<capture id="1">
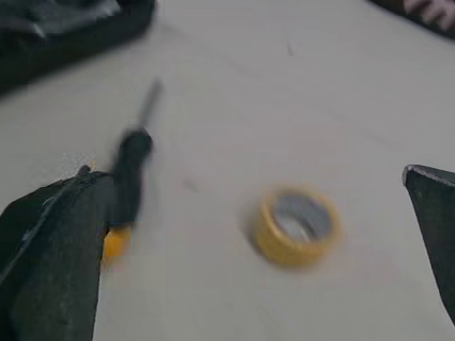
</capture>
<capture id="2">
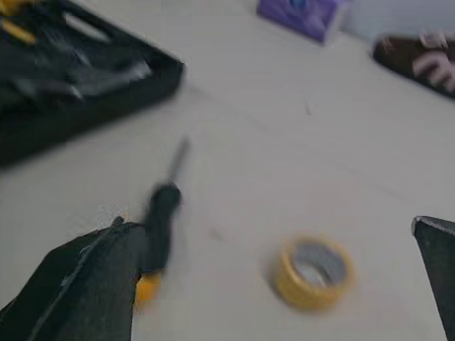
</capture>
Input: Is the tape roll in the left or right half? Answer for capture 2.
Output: Right
